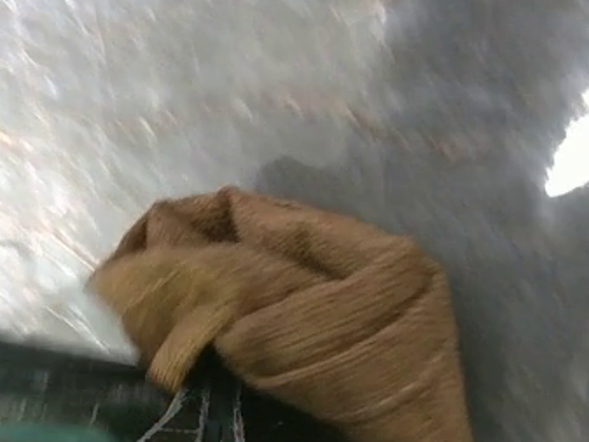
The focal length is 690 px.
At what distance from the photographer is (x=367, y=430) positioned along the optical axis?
10.7cm

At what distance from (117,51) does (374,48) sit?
0.253 feet

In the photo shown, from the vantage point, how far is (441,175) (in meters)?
0.11

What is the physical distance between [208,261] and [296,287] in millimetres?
16

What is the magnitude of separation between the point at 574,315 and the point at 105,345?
0.17 m

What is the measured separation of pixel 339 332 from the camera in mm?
106

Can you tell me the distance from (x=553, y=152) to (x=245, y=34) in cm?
6.2

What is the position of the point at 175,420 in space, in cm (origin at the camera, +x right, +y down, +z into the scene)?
(-1.8, 3.1, 10.3)

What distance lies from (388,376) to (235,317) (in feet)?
0.09

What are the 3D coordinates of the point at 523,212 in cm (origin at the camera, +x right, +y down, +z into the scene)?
(3.3, -0.1, 10.3)

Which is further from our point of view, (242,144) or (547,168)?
(242,144)

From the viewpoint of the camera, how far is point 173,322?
0.12 meters

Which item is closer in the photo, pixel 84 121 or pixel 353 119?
pixel 353 119

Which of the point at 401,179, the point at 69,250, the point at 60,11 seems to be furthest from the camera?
the point at 69,250

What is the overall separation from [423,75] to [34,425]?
83 mm

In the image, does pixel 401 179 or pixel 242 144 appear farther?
pixel 242 144

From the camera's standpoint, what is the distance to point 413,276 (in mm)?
110

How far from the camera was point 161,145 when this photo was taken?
16.4 cm

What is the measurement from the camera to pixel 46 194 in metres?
0.22

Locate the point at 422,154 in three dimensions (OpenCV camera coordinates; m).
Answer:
(0.020, -0.010, 0.113)

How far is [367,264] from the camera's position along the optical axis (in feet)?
0.37

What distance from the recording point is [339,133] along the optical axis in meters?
0.12

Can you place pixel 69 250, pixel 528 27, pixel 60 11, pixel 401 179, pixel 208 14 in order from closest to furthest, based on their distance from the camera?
pixel 528 27, pixel 401 179, pixel 208 14, pixel 60 11, pixel 69 250
